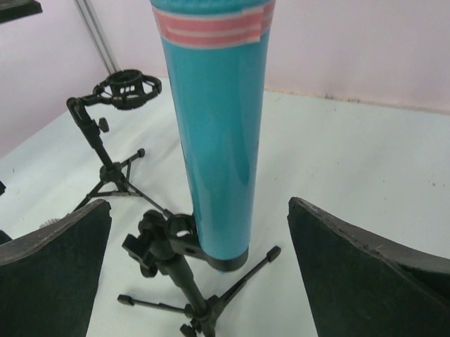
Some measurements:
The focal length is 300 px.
Prompt: Does the stand at column 159, row 248 lie on the left-hand or right-hand side of the gripper?
Response: Left

